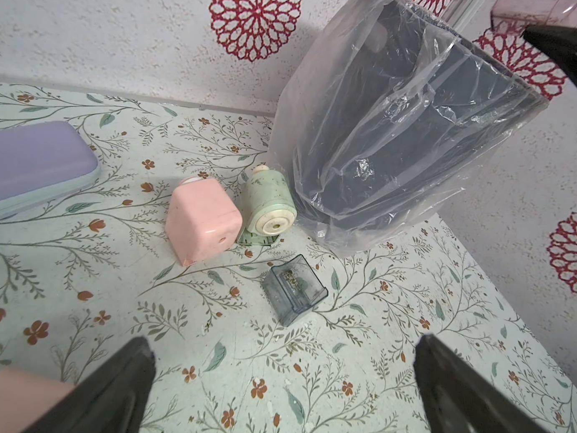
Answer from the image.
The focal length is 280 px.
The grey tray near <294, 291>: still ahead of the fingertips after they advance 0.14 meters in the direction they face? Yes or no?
Yes
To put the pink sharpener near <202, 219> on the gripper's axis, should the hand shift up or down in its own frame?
Down
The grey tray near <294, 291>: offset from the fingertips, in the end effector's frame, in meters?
Right by 0.004 meters, down by 0.172 meters, forward by 0.196 meters
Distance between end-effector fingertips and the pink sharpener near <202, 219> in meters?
0.195 meters
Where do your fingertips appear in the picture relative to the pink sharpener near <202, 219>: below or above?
Below
